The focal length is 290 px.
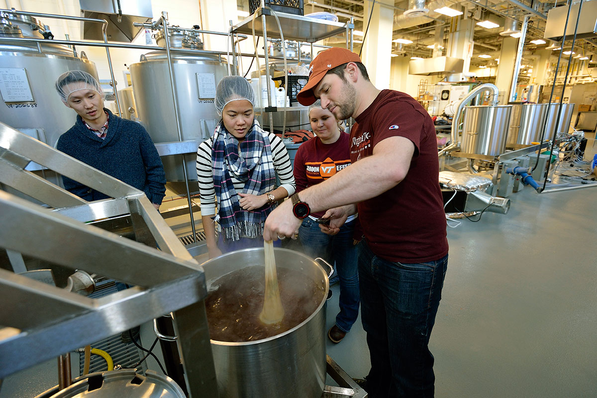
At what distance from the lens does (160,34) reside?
7.42 feet

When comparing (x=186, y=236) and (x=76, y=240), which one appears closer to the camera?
(x=76, y=240)

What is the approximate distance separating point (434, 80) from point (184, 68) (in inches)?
549

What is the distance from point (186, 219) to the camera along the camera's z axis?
391 centimetres

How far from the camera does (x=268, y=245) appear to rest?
989mm

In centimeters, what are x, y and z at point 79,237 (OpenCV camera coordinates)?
(-24, 4, 31)

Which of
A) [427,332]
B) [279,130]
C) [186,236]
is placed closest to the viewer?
[427,332]

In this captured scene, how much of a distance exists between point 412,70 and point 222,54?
24.3 ft

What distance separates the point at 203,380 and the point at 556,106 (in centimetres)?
586

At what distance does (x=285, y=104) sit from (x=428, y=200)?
1282mm

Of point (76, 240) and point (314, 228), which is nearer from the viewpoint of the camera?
point (76, 240)

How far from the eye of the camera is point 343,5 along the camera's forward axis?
27.0ft

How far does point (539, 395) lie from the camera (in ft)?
4.47

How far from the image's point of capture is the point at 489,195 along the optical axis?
324cm

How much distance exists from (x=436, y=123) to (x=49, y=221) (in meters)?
7.35

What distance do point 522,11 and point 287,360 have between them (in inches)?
378

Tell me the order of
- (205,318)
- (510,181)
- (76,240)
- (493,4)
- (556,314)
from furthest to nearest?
(493,4) > (510,181) > (556,314) > (205,318) > (76,240)

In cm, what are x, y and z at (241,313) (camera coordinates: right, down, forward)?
(-21, 42, 105)

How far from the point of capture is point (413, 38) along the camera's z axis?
35.8 ft

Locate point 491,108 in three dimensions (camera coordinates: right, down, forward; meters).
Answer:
(2.44, -1.14, 3.61)

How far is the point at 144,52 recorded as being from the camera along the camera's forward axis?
528 centimetres

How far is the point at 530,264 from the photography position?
2.45 metres

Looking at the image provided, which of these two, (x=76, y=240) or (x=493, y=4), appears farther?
(x=493, y=4)
